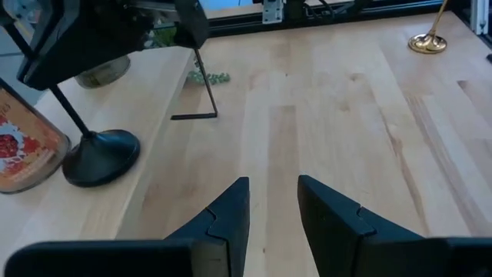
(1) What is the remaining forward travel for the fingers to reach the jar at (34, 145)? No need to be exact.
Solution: ~11 centimeters
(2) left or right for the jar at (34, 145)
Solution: left
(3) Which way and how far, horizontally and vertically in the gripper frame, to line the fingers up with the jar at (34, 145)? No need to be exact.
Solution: left: 20 centimeters, down: 2 centimeters
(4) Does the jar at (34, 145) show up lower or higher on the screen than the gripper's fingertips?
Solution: higher
